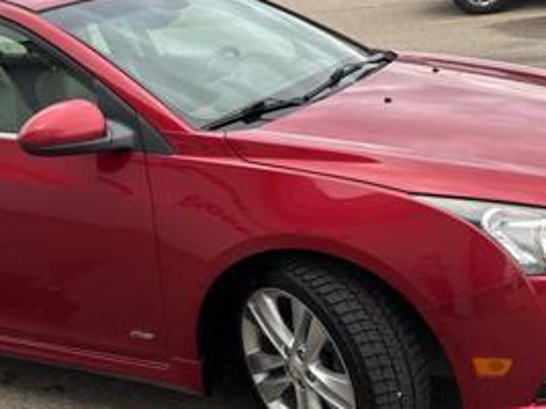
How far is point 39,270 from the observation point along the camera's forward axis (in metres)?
3.41

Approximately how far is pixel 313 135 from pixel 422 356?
72 centimetres

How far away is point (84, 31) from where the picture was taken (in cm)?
348

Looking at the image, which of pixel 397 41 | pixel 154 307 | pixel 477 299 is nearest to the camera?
pixel 477 299

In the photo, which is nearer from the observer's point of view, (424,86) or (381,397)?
(381,397)

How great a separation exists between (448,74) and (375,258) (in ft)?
4.09

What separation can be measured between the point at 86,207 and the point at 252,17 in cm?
137

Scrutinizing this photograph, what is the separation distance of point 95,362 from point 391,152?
1.31 metres

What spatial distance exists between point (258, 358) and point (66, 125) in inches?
37.7

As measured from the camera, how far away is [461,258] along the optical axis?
8.95ft

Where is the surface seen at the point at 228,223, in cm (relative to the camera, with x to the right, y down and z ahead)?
(-14, 6, 299)

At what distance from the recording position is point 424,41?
436 inches

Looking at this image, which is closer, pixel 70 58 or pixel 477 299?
pixel 477 299

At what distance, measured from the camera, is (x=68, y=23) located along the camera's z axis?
3503mm

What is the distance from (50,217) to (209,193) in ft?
2.06

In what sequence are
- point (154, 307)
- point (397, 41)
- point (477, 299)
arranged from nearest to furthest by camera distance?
point (477, 299), point (154, 307), point (397, 41)

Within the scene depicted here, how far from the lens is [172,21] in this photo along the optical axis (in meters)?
3.83

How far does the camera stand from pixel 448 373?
9.81ft

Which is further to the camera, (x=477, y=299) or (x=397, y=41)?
(x=397, y=41)

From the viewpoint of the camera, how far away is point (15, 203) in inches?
132

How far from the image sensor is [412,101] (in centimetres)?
338

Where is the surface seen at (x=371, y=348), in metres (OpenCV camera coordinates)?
(0.27, 0.41, 2.87)

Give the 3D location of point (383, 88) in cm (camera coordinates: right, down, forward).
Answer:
(38, -41, 356)
